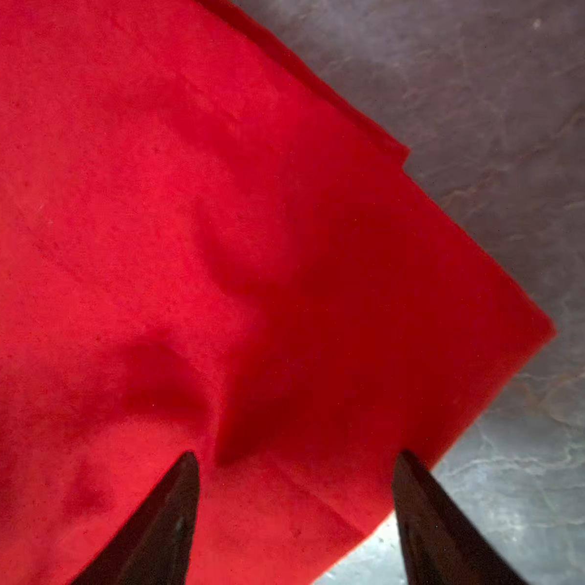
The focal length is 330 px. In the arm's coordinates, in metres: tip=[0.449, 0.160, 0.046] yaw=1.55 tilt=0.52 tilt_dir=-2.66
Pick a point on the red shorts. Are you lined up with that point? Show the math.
Red shorts: at (83, 252)
Where the gripper would land: (305, 436)
Error right in the image ~ -0.073 m
Error up in the image ~ 0.060 m
Image right, in the arm's axes = (cos(yaw), sin(yaw)) = (cos(1.55), sin(1.55)) = (0.021, 1.000)
Image up, in the arm's axes = (-sin(yaw), cos(yaw)) = (-1.000, 0.021)
Move = error right * image right + error up * image up = -0.073 * (0.021, 1.000) + 0.060 * (-1.000, 0.021) = (-0.062, -0.072) m
Goal = tip + move = (0.449, 0.160) + (-0.062, -0.072) = (0.387, 0.088) m
Length of the move = sqrt((-0.062)**2 + (-0.072)**2) = 0.095 m
Lined up (within 0.02 m)? 0.095 >= 0.02, so no
